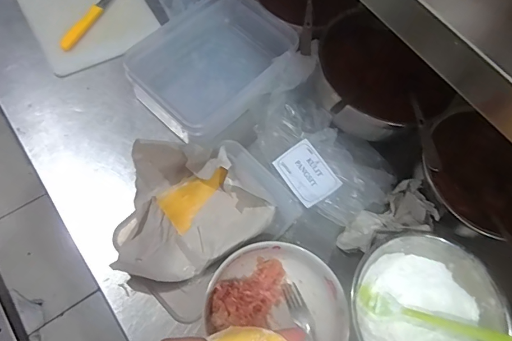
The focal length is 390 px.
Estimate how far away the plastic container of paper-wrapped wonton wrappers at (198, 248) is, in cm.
52.6
